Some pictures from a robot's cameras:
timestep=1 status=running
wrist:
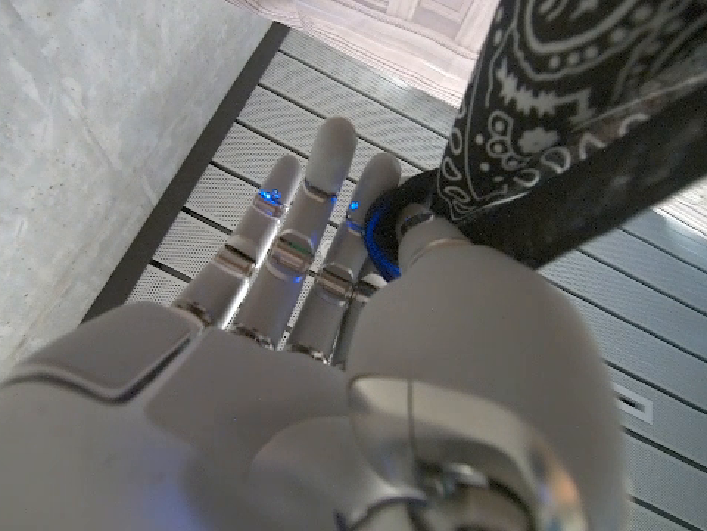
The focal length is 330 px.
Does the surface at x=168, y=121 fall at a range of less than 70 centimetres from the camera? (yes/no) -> No.
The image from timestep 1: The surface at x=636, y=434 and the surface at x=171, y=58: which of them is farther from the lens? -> The surface at x=636, y=434.
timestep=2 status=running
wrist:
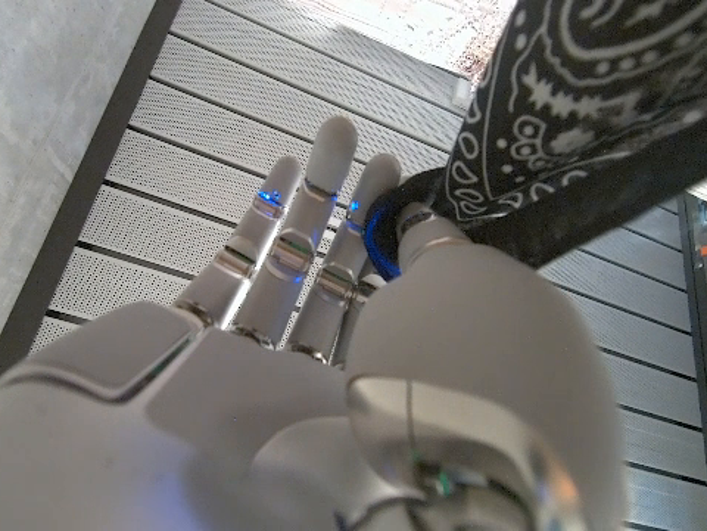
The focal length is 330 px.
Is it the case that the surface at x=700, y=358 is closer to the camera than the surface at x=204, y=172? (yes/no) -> No.
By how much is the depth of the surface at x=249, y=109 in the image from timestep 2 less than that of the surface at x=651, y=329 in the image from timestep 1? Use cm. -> 31 centimetres.
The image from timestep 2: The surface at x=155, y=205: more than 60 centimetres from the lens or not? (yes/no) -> Yes.
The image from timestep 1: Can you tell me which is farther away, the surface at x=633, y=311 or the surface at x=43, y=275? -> The surface at x=633, y=311.
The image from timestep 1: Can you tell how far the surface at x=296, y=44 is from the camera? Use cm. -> 145 centimetres.
